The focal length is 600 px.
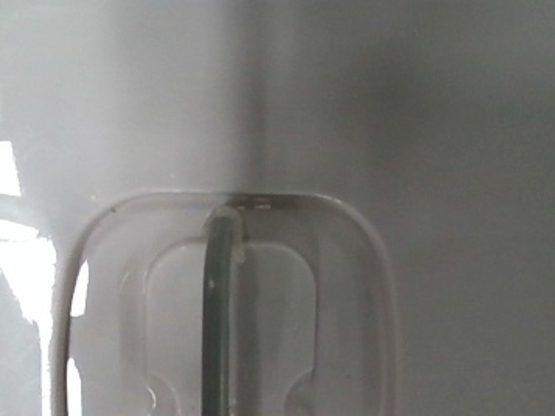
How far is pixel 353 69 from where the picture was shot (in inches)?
7.20

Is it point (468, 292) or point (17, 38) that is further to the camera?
point (468, 292)

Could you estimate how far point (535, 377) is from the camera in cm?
19.8

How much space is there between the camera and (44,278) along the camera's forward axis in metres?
0.179

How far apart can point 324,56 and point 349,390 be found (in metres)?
0.104

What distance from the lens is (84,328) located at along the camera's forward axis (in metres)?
0.181

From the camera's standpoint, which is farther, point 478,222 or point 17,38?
point 478,222

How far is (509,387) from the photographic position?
0.647ft

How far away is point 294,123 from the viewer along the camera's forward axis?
18.3 centimetres

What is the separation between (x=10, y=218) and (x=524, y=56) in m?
0.163

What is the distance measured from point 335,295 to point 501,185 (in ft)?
0.204

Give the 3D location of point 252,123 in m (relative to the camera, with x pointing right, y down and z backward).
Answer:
(-0.007, -0.025, -0.181)

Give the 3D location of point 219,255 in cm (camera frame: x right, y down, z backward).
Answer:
(-1.6, 1.3, -16.8)

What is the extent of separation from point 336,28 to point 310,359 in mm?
101

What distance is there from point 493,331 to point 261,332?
7.6 centimetres

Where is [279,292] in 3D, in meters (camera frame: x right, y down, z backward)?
(0.000, 0.026, -0.186)

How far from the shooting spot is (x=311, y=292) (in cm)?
18.8

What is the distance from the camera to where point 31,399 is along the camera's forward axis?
18.0cm

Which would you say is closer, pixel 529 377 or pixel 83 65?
pixel 83 65

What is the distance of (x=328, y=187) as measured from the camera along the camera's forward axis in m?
0.186

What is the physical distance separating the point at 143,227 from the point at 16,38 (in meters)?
0.064
